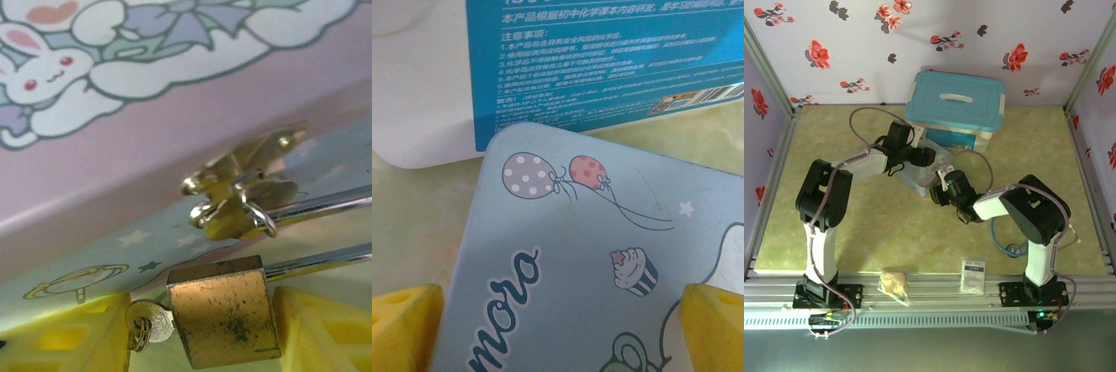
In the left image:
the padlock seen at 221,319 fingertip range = 15mm
